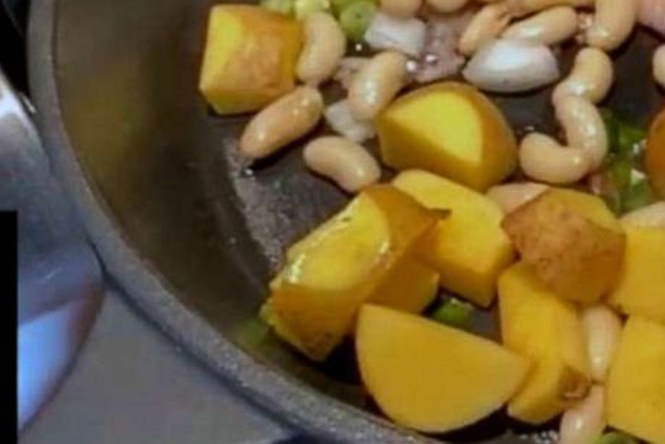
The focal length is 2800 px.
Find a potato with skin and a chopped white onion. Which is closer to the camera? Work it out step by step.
Potato with skin: at (342, 268), depth ~ 55.5 cm
Chopped white onion: at (512, 66), depth ~ 61.8 cm
Compare the depths: 55.5 < 61.8
Closer to the camera: potato with skin
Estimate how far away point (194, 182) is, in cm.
60.3
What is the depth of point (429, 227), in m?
0.567
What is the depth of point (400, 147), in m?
0.597
